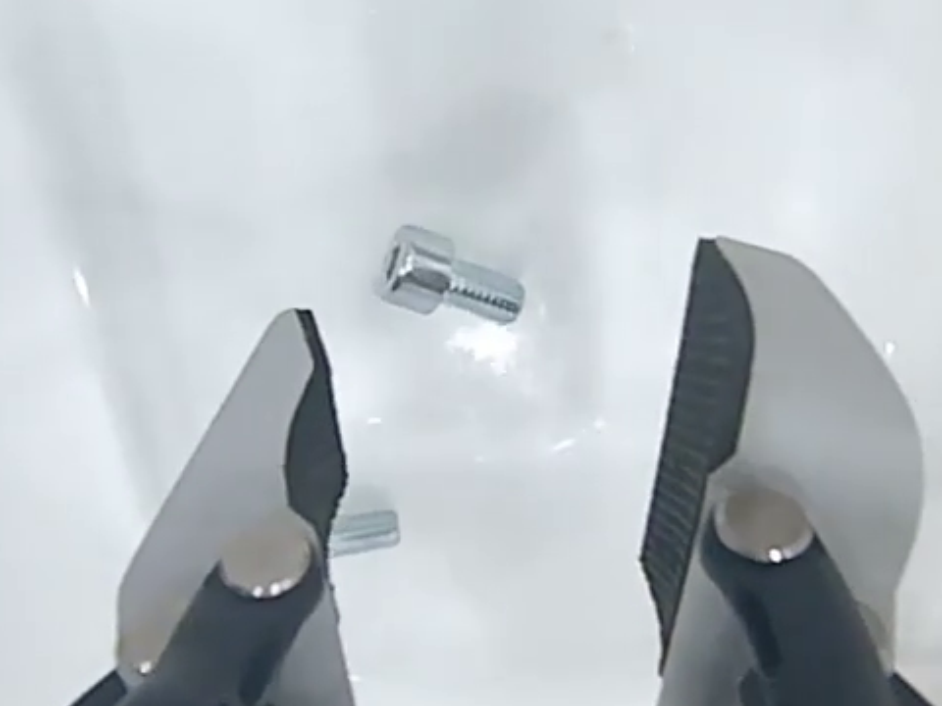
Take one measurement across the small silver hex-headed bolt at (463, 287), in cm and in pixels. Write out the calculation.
True span ≈ 2.5 cm
Endpoints: (385, 256), (521, 310)
Span in pixels = sqrt((521 - 385)^2 + (310 - 256)^2) = 146 px
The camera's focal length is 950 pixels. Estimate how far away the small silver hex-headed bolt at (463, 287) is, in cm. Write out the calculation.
Depth = focal length * true span / span in pixels = 950 * 2.5 / 146 = 16.3 cm
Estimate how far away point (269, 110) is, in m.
0.145
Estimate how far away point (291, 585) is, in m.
0.083
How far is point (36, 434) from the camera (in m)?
0.174
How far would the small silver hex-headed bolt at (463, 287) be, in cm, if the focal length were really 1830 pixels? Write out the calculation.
Depth = focal length * true span / span in pixels = 1830 * 2.5 / 146 = 31.3 cm
